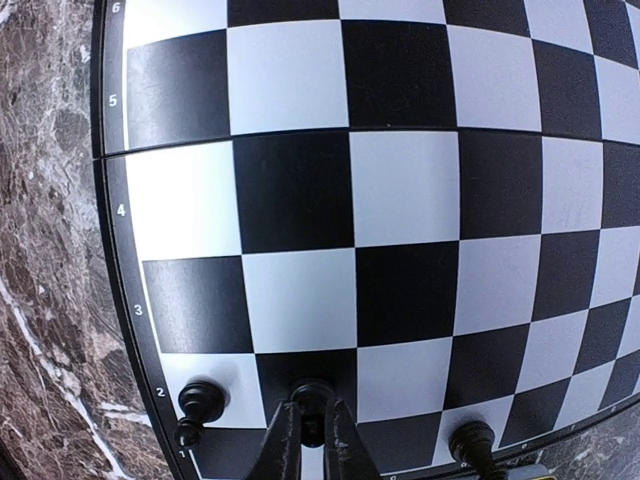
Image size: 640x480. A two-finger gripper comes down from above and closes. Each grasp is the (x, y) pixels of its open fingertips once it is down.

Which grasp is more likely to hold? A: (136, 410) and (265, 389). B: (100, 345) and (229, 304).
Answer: A

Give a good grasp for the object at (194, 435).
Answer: [[167, 429], [234, 380]]

